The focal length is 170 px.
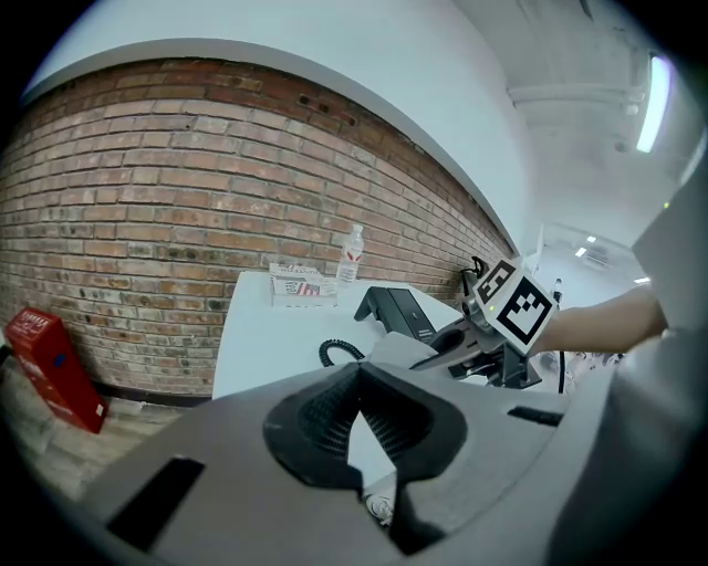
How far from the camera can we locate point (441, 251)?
103.2 cm

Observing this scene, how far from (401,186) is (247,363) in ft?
2.754

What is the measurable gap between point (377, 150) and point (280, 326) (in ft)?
2.411

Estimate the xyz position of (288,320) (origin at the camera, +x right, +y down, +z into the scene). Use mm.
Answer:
(-141, 79, 329)

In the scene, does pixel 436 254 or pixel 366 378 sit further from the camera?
pixel 436 254

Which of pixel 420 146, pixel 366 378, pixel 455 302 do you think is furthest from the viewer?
pixel 455 302

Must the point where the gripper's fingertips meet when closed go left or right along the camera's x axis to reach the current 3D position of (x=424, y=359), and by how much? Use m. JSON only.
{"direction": "right", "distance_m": 0.084}

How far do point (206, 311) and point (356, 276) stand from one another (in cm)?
62.6

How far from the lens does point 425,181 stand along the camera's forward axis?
76.2 centimetres

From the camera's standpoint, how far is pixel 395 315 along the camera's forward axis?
12.20 inches

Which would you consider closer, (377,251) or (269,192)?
(269,192)

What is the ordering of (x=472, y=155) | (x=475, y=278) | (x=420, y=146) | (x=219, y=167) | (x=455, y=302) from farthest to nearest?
(x=455, y=302), (x=475, y=278), (x=472, y=155), (x=420, y=146), (x=219, y=167)

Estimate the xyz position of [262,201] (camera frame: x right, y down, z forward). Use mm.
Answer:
(-301, -261, 469)

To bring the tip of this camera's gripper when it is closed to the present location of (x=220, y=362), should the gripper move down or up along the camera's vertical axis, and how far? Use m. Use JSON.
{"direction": "down", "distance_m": 0.057}

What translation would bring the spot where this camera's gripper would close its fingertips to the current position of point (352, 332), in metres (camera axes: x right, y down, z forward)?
(-0.016, 0.055, 0.240)

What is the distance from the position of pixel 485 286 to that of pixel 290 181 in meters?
0.597

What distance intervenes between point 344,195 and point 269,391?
657mm

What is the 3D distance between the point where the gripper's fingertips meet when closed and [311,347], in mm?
191

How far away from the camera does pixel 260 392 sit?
0.204 feet

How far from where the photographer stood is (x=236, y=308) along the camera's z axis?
30.7 centimetres

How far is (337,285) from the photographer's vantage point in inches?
23.91

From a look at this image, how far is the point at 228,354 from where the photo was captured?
0.198 m

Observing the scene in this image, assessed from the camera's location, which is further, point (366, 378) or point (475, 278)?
point (475, 278)

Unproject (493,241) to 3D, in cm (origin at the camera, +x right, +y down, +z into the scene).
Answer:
(151.1, -44.6, 150.0)

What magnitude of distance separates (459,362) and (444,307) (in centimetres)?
56.3

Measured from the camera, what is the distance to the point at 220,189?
0.390m

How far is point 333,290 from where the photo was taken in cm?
45.9
